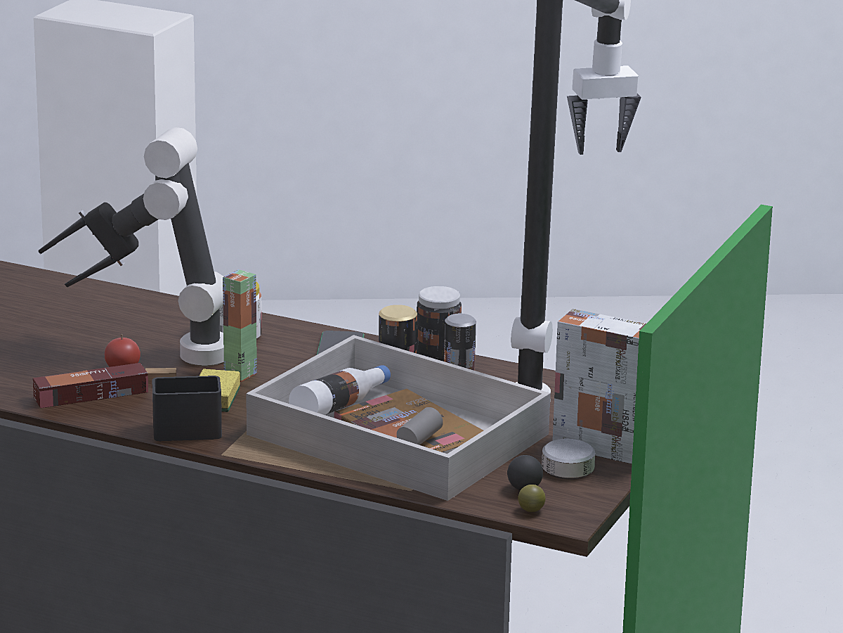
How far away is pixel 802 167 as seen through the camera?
6.820m

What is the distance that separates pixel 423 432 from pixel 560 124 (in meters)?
2.694

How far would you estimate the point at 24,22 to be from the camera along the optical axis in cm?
651.6

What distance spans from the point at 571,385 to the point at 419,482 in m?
0.308

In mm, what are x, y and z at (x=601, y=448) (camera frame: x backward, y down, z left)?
(-4204, 214, -293)

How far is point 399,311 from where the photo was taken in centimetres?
444.0

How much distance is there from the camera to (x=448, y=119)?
21.973 feet

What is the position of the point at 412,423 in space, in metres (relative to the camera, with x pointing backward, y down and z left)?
(-4.145, 0.171, 0.014)

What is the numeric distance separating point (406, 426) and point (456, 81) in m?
2.642

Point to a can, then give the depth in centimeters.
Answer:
(568, 458), 412.3 centimeters

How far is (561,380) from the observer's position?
419.3cm

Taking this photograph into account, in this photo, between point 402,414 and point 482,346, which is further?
point 482,346

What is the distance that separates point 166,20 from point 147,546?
6.993ft

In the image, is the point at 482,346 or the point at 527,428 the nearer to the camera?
the point at 527,428

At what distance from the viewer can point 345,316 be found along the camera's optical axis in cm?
676.4

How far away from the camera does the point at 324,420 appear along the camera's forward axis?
4.154m

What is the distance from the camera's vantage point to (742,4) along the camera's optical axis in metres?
6.632
